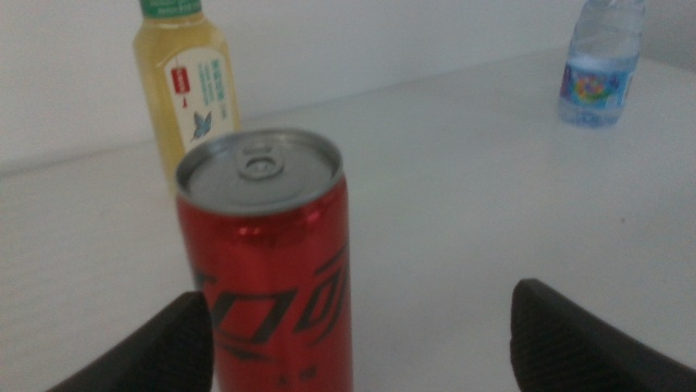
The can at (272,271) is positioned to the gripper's left.
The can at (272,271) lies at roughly 6.0 in from the camera.
